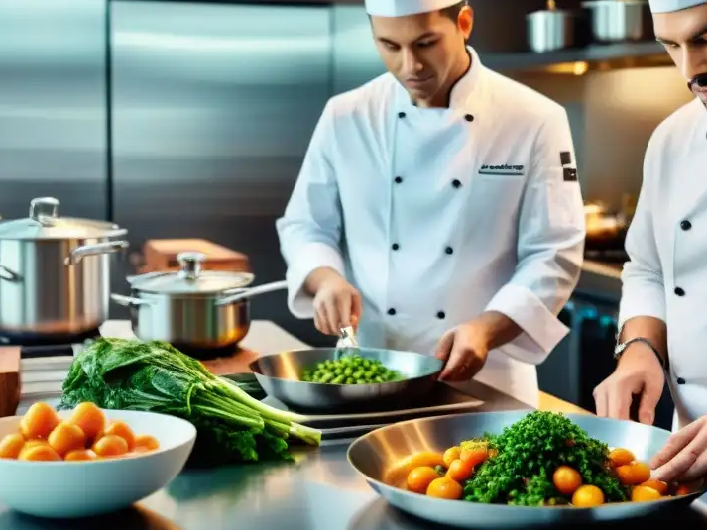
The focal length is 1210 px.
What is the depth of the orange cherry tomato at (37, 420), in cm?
155.0
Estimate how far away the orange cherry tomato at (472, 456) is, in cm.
147.9
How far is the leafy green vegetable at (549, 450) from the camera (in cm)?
141.8
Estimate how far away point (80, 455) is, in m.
1.489
